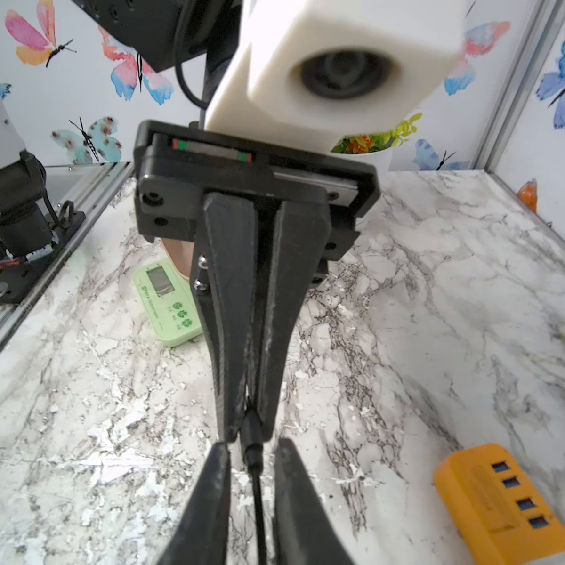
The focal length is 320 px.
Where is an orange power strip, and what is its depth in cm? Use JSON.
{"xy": [512, 532], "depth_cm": 19.9}
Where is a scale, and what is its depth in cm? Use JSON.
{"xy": [164, 291], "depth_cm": 38.5}
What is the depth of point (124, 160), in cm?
70.6
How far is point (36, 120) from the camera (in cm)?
66.5
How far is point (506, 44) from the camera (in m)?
0.518
